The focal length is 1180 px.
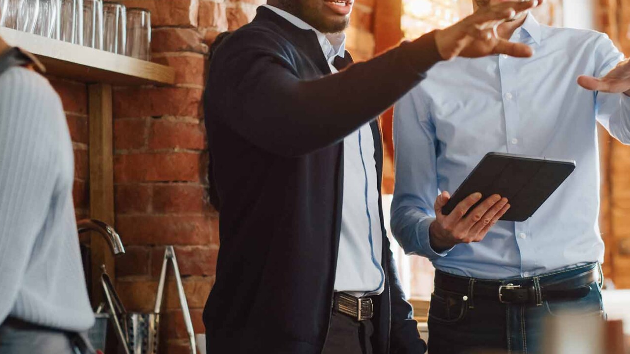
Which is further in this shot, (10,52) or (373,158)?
(373,158)

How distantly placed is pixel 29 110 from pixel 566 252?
1.18 metres

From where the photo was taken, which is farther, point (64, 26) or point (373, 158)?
point (64, 26)

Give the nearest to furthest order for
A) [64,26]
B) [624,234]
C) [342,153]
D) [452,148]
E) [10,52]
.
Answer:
1. [10,52]
2. [342,153]
3. [452,148]
4. [64,26]
5. [624,234]

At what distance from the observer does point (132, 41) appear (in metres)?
3.02

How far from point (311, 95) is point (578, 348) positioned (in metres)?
0.86

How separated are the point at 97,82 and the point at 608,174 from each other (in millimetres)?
3772

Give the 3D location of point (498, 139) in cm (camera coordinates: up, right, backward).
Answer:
(7, 37, -235)

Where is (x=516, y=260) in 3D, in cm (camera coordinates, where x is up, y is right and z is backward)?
(-16, 38, -223)

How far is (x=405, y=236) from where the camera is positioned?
2303 millimetres

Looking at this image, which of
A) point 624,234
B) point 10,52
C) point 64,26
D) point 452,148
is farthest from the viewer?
point 624,234

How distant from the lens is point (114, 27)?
297cm

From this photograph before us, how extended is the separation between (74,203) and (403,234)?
1.15 m

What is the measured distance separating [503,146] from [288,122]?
0.74 meters

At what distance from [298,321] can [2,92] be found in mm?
670

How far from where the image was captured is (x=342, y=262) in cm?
202

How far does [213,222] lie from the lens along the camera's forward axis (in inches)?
123

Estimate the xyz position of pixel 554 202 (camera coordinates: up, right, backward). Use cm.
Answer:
(-5, 47, -226)

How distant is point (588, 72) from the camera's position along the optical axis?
94.6 inches

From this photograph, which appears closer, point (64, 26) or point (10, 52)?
point (10, 52)

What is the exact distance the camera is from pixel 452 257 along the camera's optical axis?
2278 mm

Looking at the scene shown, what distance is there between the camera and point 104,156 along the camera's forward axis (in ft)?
10.3

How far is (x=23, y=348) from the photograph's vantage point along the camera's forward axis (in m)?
1.42
